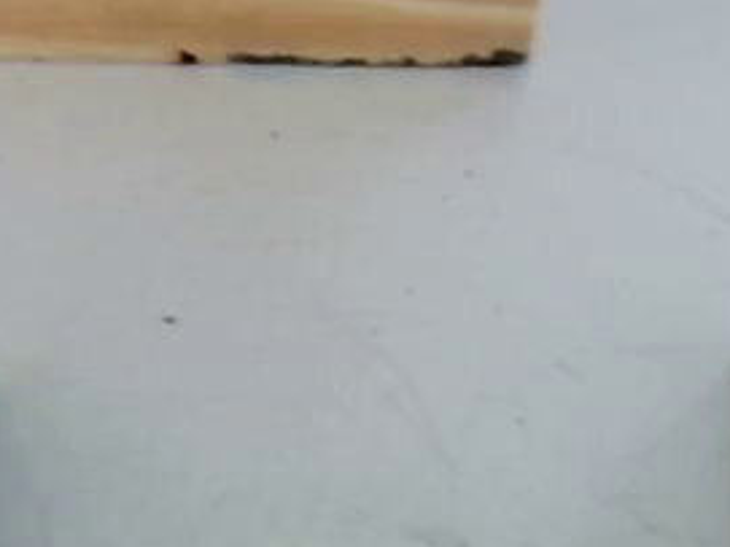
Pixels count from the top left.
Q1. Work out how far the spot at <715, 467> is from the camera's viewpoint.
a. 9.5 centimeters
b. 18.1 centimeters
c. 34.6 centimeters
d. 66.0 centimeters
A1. a.

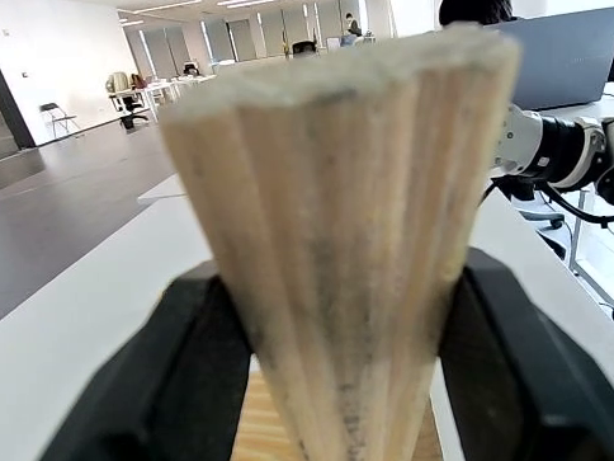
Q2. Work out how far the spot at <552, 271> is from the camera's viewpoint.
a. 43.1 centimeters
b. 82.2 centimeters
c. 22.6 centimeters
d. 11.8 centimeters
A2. a.

